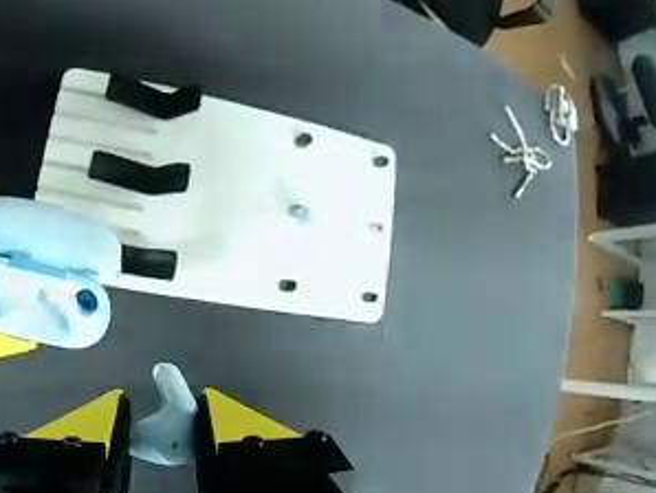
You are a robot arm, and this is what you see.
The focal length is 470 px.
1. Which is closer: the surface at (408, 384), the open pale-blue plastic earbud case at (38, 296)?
The open pale-blue plastic earbud case at (38, 296)
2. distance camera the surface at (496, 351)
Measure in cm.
About 50.9 cm
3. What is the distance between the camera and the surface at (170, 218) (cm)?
About 32.6 cm
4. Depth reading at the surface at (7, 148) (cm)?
About 27.4 cm
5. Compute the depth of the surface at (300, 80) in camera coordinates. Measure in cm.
About 40.1 cm
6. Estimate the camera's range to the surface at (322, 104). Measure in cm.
About 41.0 cm
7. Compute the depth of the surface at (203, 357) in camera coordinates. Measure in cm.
About 34.0 cm
